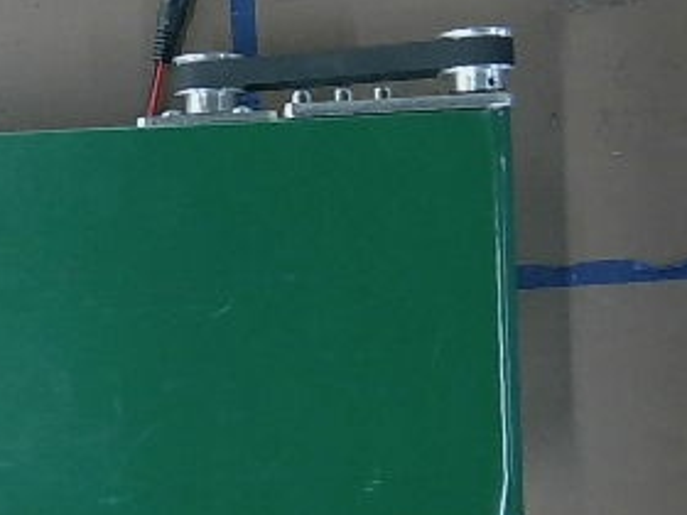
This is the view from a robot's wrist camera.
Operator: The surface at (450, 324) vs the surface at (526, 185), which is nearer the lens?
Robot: the surface at (450, 324)
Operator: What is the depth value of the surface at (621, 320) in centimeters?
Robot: 48.0 centimeters
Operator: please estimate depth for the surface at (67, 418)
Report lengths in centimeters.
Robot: 39.4 centimeters
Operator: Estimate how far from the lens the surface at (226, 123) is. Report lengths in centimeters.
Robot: 39.6 centimeters
